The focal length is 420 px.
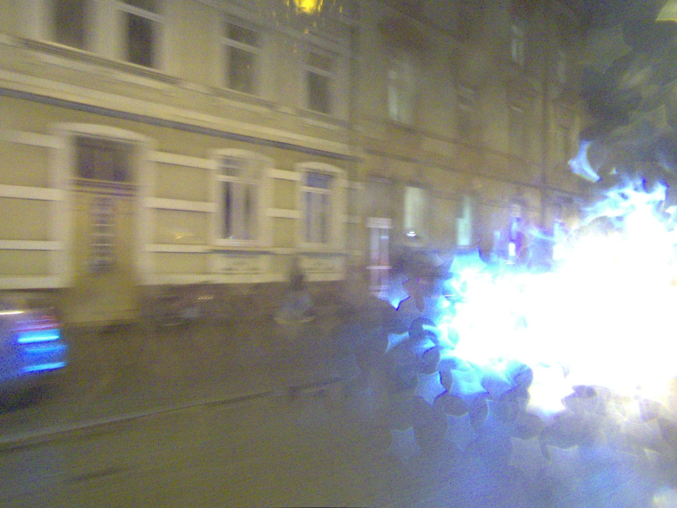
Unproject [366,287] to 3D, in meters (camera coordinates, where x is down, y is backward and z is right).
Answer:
(0.95, -12.37, 0.82)

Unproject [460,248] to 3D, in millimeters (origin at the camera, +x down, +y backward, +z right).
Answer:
(-202, -15330, 4431)

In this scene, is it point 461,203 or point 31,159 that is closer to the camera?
point 31,159

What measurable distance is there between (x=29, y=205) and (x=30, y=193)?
0.21 m

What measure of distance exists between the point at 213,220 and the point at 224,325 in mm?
2398

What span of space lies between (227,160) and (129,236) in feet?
9.37

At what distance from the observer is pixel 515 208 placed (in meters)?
18.0

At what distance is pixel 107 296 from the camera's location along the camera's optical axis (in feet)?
28.1

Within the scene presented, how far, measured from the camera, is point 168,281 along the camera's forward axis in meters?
9.04

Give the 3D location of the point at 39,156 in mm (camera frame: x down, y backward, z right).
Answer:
(-1745, -7618, -5609)

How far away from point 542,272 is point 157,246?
24.6ft

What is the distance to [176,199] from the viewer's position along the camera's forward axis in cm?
917

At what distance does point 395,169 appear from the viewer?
13280mm

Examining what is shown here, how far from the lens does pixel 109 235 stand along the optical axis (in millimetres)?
8601

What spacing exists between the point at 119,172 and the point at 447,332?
8844 mm

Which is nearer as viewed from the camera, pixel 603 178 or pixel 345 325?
pixel 345 325

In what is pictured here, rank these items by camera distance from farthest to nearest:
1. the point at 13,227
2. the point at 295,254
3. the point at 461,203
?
the point at 461,203 → the point at 295,254 → the point at 13,227

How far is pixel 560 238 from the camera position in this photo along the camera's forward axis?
20.1 meters

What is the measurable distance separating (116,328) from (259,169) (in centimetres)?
484

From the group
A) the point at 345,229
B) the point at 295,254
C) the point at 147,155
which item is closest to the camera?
the point at 147,155

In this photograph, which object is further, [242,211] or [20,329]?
[242,211]

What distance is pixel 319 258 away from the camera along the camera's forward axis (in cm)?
1156

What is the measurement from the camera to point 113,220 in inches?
340
